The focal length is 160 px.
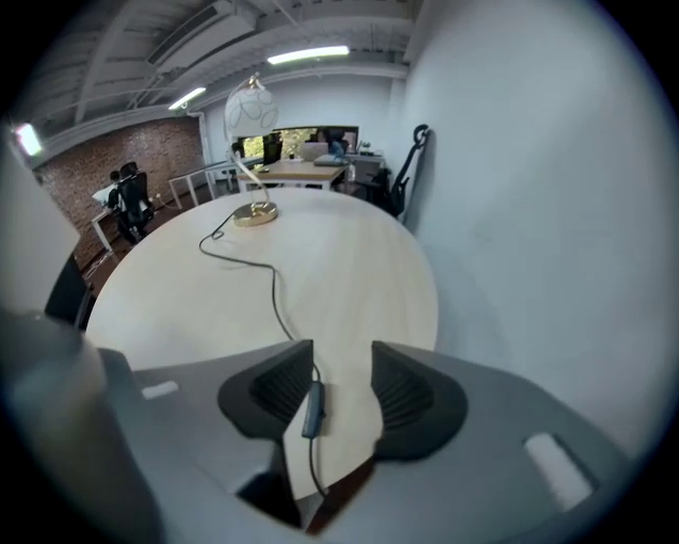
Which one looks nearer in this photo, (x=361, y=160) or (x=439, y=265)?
(x=439, y=265)

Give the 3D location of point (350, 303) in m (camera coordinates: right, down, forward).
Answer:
(0.017, 0.051, 0.258)

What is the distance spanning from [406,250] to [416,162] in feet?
5.248

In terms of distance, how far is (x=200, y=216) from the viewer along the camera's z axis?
50.9 cm

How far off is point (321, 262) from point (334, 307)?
113 mm

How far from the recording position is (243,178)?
1048 mm

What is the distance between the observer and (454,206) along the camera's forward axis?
2.301ft

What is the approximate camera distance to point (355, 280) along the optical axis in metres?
0.296

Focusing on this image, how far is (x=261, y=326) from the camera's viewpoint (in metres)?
0.218

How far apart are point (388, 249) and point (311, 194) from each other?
0.476 meters

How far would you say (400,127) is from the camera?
210.9cm

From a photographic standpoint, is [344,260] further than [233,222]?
No

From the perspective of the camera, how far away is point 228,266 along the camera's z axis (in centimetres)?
31.0

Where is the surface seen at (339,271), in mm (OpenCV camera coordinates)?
(0, -1, 312)

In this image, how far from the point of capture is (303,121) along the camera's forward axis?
2827 millimetres

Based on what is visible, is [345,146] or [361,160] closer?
[345,146]

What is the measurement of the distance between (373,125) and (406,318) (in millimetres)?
4026
